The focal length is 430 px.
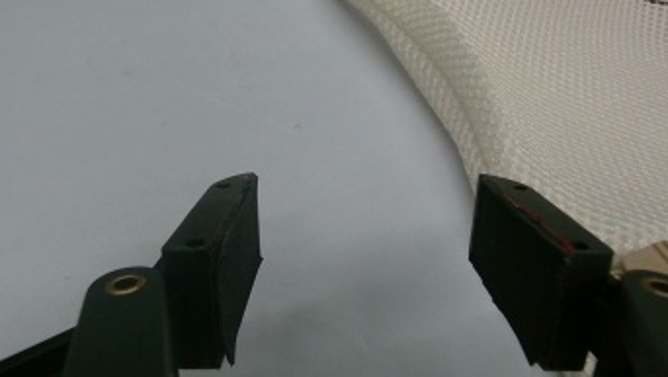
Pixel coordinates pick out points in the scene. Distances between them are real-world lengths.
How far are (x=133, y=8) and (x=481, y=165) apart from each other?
185mm

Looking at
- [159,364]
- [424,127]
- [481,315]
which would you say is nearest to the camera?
[159,364]

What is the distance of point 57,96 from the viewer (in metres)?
0.17

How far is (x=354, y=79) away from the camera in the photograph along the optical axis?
190mm

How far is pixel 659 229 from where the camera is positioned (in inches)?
5.77

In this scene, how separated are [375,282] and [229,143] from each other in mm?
76

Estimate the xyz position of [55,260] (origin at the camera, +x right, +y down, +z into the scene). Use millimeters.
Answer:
(-85, 22, 127)

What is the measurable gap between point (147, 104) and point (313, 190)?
0.260 ft

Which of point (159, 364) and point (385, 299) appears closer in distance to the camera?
point (159, 364)

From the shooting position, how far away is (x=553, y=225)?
0.254 ft

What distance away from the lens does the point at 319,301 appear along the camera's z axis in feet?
0.41

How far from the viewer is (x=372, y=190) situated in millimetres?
152

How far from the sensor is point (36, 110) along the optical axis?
164 mm

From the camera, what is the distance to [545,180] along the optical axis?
6.08 inches

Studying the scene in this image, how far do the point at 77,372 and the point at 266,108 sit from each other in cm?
13.5

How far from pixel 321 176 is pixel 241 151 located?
1.26 inches

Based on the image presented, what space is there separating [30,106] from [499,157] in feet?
0.59

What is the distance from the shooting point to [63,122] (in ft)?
0.53

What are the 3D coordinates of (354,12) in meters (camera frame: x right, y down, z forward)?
(0.011, -0.093, 0.223)

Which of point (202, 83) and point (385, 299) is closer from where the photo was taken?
point (385, 299)

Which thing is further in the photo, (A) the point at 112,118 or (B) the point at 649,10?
(B) the point at 649,10

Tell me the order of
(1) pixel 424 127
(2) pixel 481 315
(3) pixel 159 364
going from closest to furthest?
(3) pixel 159 364
(2) pixel 481 315
(1) pixel 424 127

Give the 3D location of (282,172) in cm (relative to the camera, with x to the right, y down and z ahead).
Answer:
(-1.9, -0.6, 15.4)
